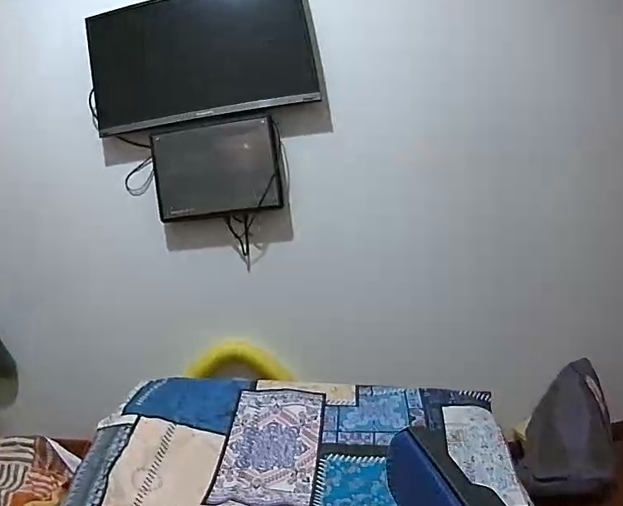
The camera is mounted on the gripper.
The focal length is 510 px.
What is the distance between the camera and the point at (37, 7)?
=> 1.60 meters
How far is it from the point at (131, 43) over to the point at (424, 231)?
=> 1.14 meters
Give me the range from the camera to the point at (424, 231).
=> 1.65 meters
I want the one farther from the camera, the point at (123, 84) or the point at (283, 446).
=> the point at (123, 84)
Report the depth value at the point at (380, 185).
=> 1.64 meters
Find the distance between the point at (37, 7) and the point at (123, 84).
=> 0.56 meters
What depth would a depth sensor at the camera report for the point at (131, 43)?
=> 1.54 meters
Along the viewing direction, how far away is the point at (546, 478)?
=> 1.36 meters
